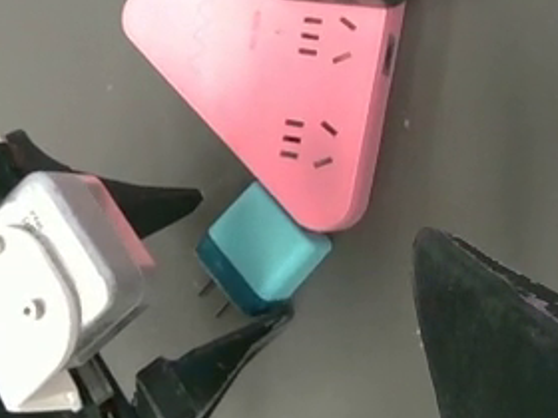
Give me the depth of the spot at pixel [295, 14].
31.1 cm.
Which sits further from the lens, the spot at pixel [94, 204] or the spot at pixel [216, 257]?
The spot at pixel [216, 257].
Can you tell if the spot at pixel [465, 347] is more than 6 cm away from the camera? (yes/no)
Yes.
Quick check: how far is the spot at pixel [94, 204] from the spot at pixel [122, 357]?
21.5 cm.
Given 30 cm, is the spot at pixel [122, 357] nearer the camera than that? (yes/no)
No.
